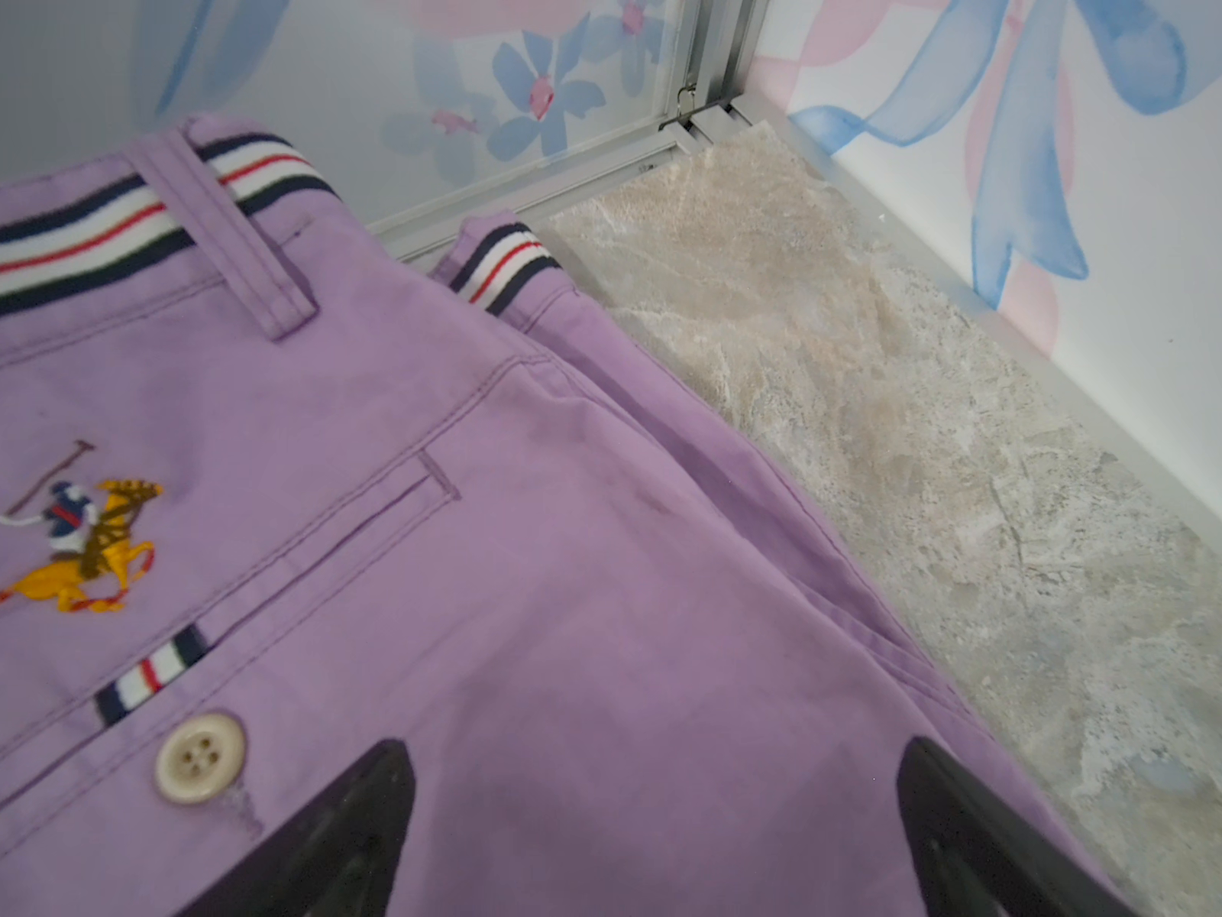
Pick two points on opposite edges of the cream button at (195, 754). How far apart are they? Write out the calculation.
True size ≈ 1.6 cm
Edges: (173, 732), (228, 787)
Size in the image = √((228 − 173)² + (787 − 732)²) = 78 px
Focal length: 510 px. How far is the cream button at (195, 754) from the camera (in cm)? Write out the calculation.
Depth = focal length × true size / size in the image = 510 × 1.6 / 78 = 10.5 cm
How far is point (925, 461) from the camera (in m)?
0.185
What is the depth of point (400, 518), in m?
0.127
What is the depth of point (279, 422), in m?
0.128
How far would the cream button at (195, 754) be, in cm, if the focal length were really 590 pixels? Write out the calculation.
Depth = focal length × true size / size in the image = 590 × 1.6 / 78 = 12.1 cm
